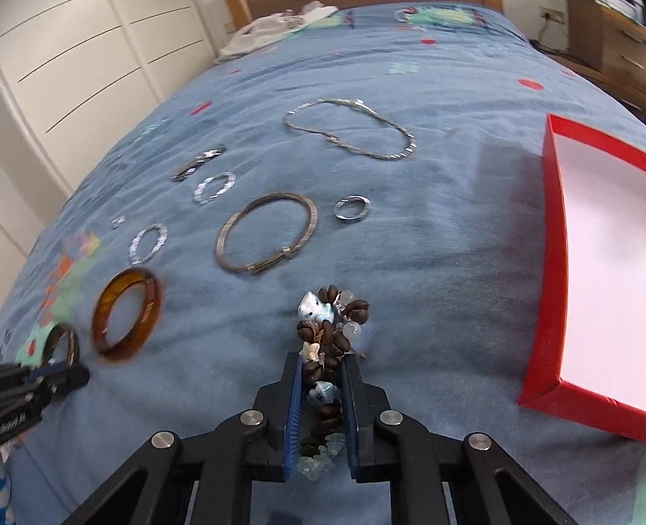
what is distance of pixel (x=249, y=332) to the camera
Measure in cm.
I'd say 13.9 cm.

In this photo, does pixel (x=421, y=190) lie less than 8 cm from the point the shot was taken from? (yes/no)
No

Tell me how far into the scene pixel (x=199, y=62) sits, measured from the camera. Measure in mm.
I'd say 1443 mm.

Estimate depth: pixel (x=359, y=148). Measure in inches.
I'd estimate 8.2 in.

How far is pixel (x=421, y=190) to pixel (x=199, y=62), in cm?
The distance is about 199.8 cm.

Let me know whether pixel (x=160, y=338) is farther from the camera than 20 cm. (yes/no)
No

